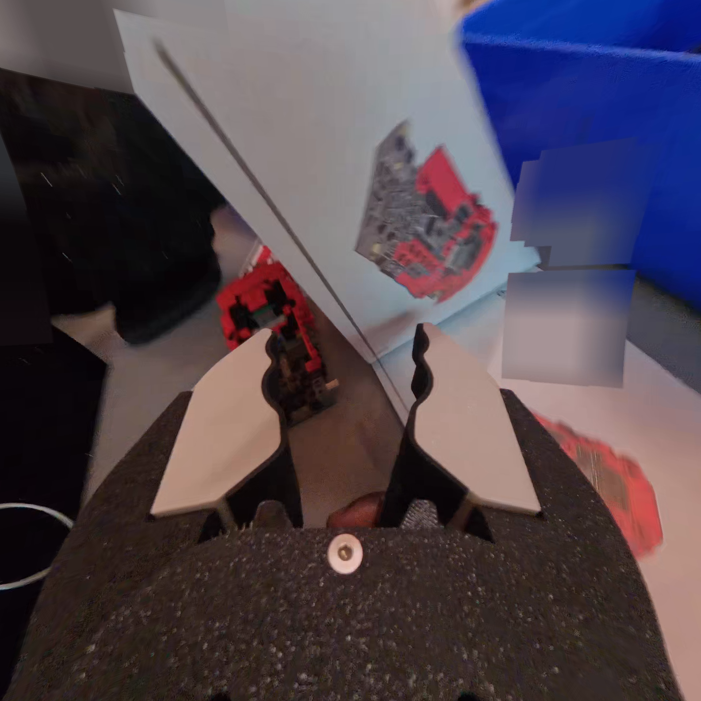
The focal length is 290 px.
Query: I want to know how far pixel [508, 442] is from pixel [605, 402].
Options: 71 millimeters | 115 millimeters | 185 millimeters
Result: 115 millimeters
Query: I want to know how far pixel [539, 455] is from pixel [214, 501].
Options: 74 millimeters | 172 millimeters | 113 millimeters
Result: 74 millimeters
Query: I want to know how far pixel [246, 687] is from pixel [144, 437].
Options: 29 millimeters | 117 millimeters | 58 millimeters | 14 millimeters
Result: 58 millimeters
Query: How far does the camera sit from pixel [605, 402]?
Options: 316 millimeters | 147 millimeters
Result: 147 millimeters
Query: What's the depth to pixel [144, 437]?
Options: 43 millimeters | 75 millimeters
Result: 75 millimeters
